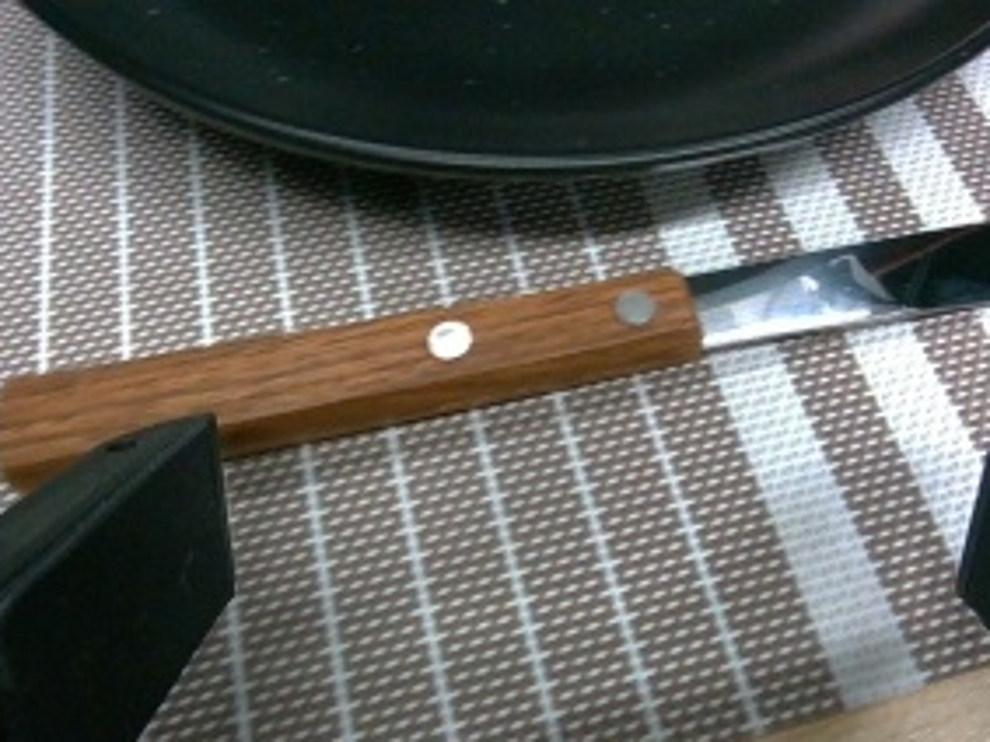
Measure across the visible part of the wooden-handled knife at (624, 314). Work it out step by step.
Real size: about 1.4 cm
Edges: (619, 280), (634, 374)
Apparent size = sqrt((634 - 619)^2 + (374 - 280)^2) = 95 px
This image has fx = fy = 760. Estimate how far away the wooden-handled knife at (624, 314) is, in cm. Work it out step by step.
Depth = focal length * real size / apparent size = 760 * 1.4 / 95 = 11.2 cm
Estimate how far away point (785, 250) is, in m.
0.13
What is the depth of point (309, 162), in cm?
13.6
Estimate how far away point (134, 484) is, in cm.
6.8
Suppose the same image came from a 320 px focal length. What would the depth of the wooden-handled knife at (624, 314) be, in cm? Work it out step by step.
Depth = focal length * real size / apparent size = 320 * 1.4 / 95 = 4.7 cm
